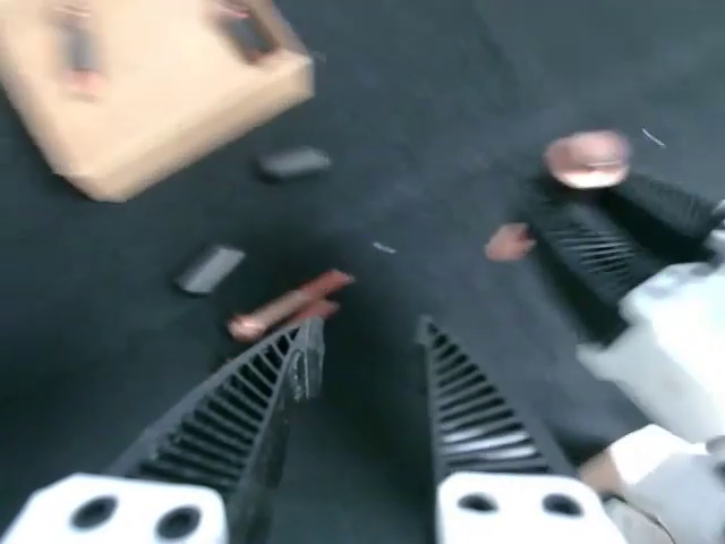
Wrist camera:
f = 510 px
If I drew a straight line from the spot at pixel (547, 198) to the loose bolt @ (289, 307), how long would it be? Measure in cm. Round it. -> 17
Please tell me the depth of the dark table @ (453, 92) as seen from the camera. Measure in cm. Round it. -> 35
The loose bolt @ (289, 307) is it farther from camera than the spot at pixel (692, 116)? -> No.
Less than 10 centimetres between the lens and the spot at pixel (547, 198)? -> No.
